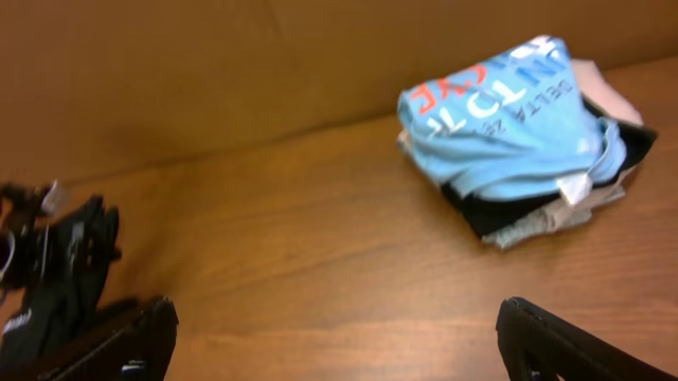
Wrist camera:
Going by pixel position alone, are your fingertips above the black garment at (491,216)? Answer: no
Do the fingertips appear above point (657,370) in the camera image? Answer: yes
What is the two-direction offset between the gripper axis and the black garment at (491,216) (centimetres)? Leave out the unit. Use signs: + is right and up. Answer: +19.4, -14.0
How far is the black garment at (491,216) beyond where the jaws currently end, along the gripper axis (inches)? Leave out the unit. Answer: 12.2
